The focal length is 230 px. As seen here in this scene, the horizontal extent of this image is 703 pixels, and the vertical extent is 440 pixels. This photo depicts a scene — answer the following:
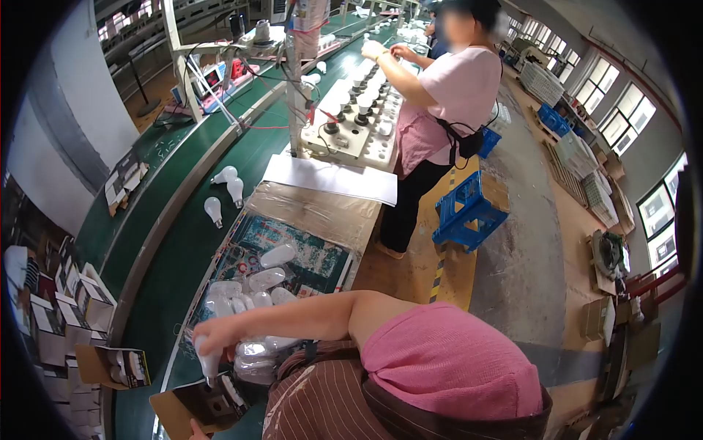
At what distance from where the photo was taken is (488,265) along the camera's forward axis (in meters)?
1.606

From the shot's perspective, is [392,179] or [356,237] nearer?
[356,237]

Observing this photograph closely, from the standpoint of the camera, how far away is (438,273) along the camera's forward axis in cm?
150.6

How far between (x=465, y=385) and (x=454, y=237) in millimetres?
1565

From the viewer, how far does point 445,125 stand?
0.713m

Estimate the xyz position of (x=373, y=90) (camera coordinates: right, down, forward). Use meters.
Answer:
(0.100, -0.550, 0.812)

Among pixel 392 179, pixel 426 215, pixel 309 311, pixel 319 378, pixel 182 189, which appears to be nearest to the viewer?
pixel 319 378

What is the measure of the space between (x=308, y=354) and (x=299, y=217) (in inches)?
16.69

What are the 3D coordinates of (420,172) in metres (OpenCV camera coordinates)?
(0.433, -0.318, 1.312)

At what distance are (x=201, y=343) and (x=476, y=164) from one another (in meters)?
2.616

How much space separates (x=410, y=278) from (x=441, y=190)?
0.835 meters

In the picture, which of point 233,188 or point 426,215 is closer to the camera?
point 233,188

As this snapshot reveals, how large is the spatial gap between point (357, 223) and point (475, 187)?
0.961 meters

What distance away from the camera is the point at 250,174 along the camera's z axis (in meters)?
0.744

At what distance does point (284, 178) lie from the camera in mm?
771

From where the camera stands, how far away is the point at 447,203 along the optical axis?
5.074 ft

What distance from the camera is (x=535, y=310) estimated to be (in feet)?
4.780

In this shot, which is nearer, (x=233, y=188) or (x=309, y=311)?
(x=309, y=311)

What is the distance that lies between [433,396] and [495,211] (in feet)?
4.643

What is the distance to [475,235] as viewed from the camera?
4.920ft

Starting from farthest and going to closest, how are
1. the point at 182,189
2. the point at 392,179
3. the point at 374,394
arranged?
the point at 392,179 > the point at 182,189 > the point at 374,394

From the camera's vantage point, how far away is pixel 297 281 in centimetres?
62.0

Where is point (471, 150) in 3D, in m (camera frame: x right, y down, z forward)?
(0.505, -0.306, 0.805)
